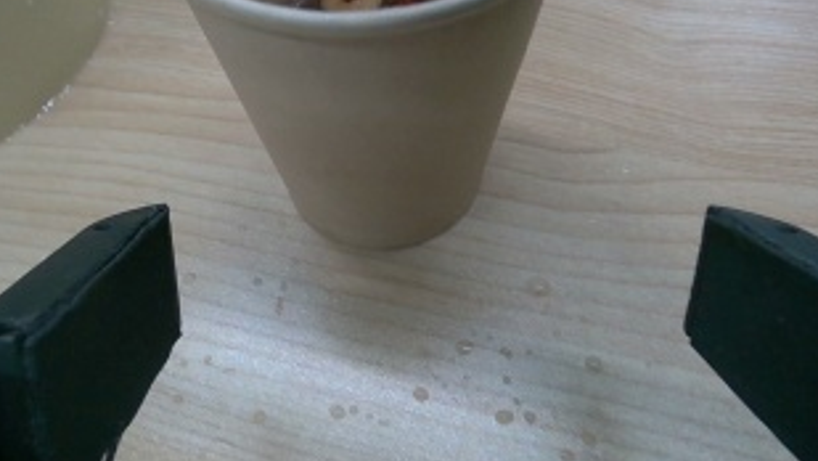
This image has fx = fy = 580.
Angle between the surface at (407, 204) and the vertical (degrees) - 6 deg
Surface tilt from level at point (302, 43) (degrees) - 76 deg
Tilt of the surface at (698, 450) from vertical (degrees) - 90 deg
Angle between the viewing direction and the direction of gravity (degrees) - 29 deg
